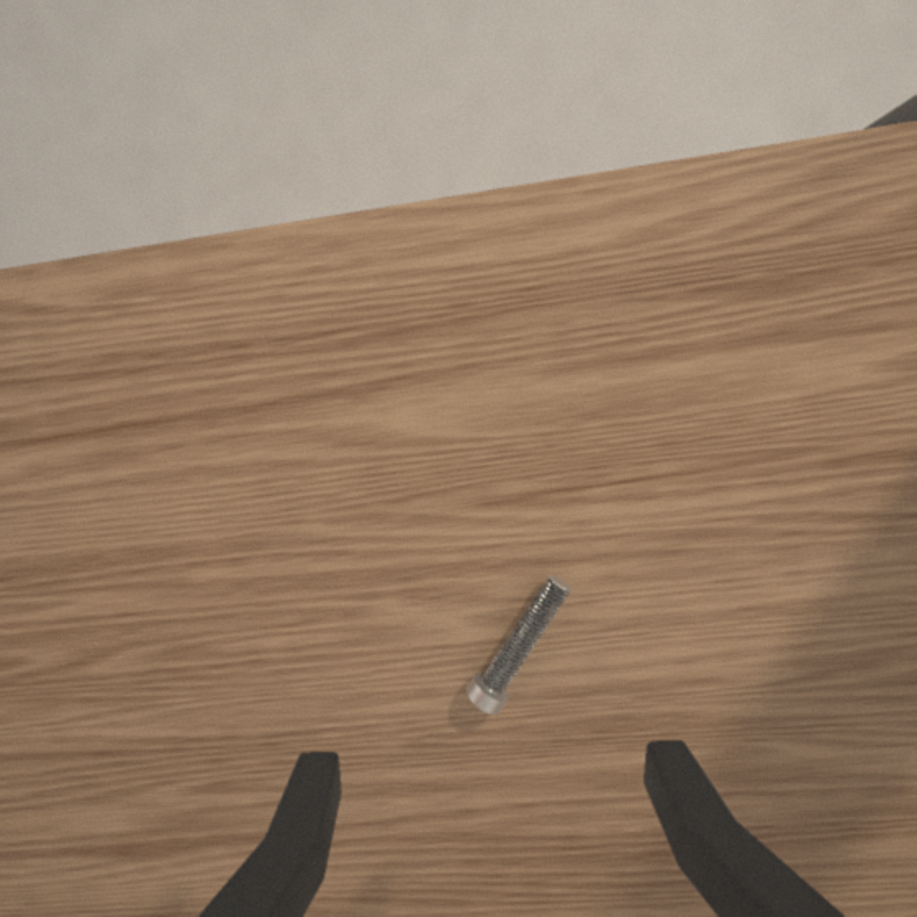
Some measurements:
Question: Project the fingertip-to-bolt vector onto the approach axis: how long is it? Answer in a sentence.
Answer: Along the tool axis, the bolt sits beyond the tool tip by 0.113 meters.

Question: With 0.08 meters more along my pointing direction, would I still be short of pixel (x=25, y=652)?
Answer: Yes.

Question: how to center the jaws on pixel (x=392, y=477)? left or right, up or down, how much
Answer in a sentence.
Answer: Aligning the claw with pixel (x=392, y=477) in the gripper frame takes 0.035 meters left and 0.031 meters up.

